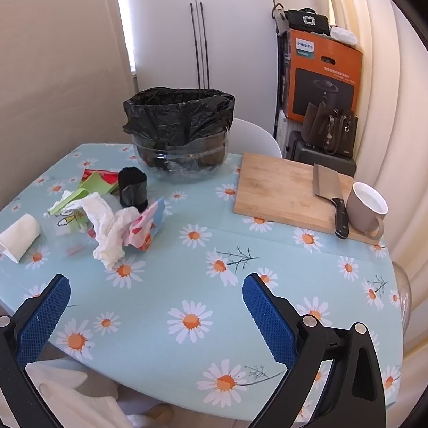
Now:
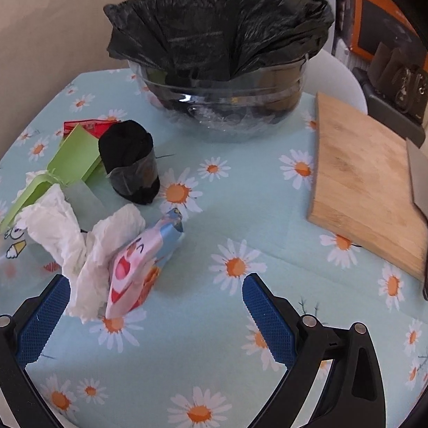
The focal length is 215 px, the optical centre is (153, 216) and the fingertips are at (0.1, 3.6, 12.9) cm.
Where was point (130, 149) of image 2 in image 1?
[136, 176]
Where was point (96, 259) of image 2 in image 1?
[120, 224]
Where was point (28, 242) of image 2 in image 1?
[76, 216]
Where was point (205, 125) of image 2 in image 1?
[172, 172]
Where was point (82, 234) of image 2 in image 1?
[112, 212]
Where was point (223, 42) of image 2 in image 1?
[182, 127]
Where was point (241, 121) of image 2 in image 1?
[191, 167]
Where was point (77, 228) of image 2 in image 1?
[110, 209]
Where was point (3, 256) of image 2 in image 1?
[55, 225]
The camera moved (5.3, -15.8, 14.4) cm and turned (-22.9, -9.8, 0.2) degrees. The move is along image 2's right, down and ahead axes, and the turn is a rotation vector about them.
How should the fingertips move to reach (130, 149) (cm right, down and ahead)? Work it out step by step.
In image 1: (136, 176)
Lens distortion: small
With the camera's turn undone = (136, 176) rotated by (22.9, 9.8, -0.2) degrees = (173, 74)
Shift in y = 74 − 149 = -75 px
Pixels from centre = 74 − 216 = -142 px
Depth = (focal length × move down − pixels from centre × move ahead) / shift = (215 × (-15.8) − (-142) × 14.4) / (-75) = (-3397 − (-2044.8)) / (-75) = -1352.2 / (-75) = 18.0 cm
Right of the camera ≈ -2.0 cm
Down from the camera ≈ -5.8 cm
From the fingertips = (right, down, depth) − fingertips = (-2.0, -5.8, 18.0) − (0.1, 3.6, 12.9) = (-2.1, -9.4, 5.1) cm
Would the fingertips close on that exact spot? no
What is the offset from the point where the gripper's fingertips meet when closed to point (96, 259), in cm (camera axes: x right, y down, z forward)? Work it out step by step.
In image 1: (120, 224)
Lens distortion: small
With the camera's turn undone = (120, 224) rotated by (22.9, 9.8, -0.2) degrees = (156, 135)
Shift in y = 135 − 259 = -124 px
Pixels from centre = 135 − 216 = -81 px
Depth = (focal length × move down − pixels from centre × move ahead) / shift = (215 × (-15.8) − (-81) × 14.4) / (-124) = (-3397 − (-1166.4)) / (-124) = -2230.6 / (-124) = 18.0 cm
Right of the camera ≈ -5.0 cm
Down from the camera ≈ 3.8 cm
From the fingertips = (right, down, depth) − fingertips = (-5.0, 3.8, 18.0) − (0.1, 3.6, 12.9) = (-5.1, 0.2, 5.1) cm
Would the fingertips close on that exact spot? no
